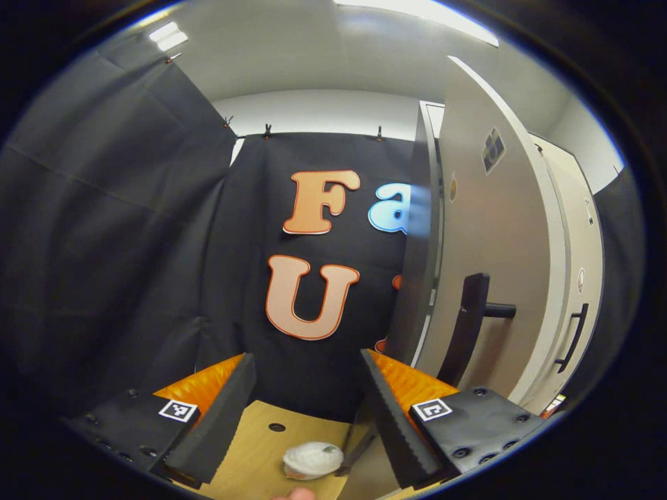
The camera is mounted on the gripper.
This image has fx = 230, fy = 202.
Q: If you stretched a string from the surface at [376, 287] straight to the surface at [382, 184], how long would it be? Roughly is fine.
A: roughly 44 centimetres
Q: Check the photo: how much farther is the surface at [382, 184] than the surface at [381, 336]? Roughly is fine.
A: roughly 12 centimetres
Q: Find the distance between the surface at [299, 400] and the camera. Roughly is fine.
A: roughly 72 centimetres
Q: Along the viewing direction, how far away is the surface at [305, 164]? Roughly is fine.
A: roughly 90 centimetres
